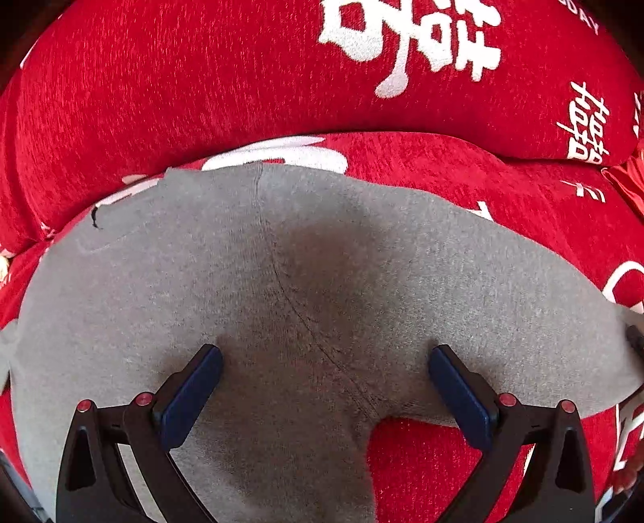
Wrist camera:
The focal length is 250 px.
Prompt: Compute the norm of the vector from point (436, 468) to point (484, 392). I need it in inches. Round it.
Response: approx. 2 in

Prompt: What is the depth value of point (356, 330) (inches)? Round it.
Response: approx. 4 in

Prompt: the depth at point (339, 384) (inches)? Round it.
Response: approx. 4 in

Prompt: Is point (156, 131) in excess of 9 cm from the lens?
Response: yes

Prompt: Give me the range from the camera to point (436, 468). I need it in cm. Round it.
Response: approx. 8 cm

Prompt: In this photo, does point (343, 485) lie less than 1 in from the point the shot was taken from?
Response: no

